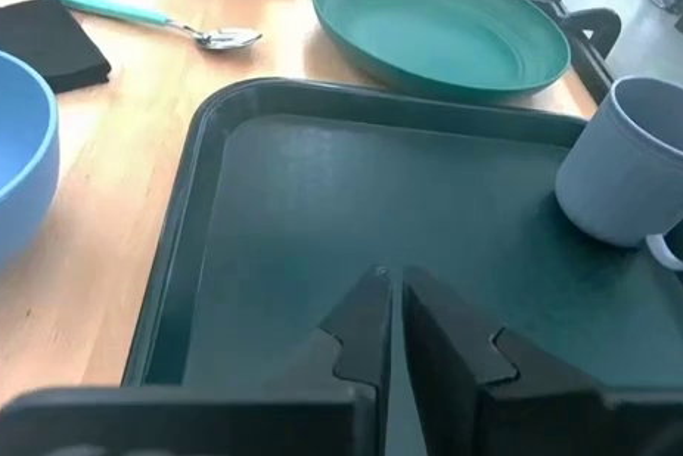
Which side of centre, left or right, is the only one the part of the dark napkin at [33, 30] is present in?
A: right
B: left
Answer:
B: left
Suppose I mirror this picture across its vertical axis. Would the grey cup then appear on the right or left?
A: left
B: right
Answer:
A: left
